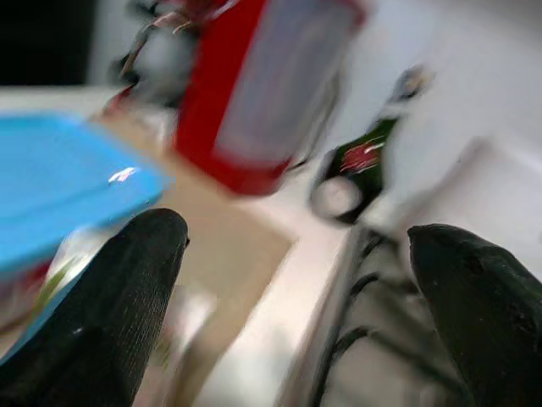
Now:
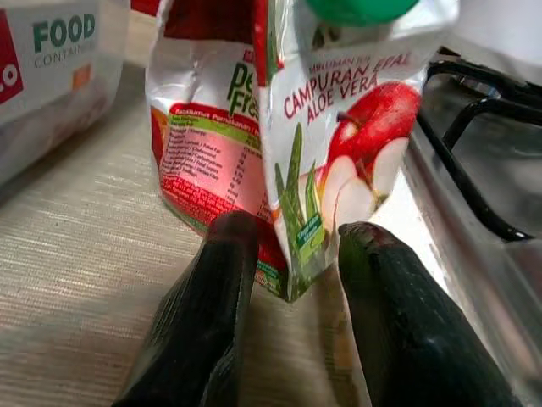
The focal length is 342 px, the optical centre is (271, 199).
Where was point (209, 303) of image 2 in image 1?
on the gripper
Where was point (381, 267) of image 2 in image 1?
on the gripper
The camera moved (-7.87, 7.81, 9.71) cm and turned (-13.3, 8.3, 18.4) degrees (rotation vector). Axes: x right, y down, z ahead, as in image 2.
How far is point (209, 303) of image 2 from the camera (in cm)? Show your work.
Same point in image 1: it moves with the camera, so can't triangulate
Depth ~ 6.3 cm
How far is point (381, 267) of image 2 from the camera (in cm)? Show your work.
Same point in image 1: it moves with the camera, so can't triangulate
Depth ~ 7.1 cm
